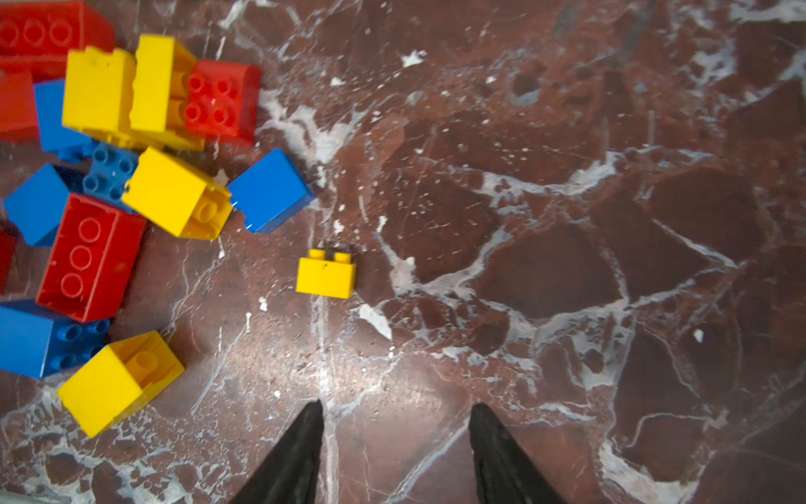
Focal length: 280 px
If we only count the gripper's forward direction, how far is the small yellow brick from the fingertips? Report lengths in inches. No need to be exact.
Answer: 3
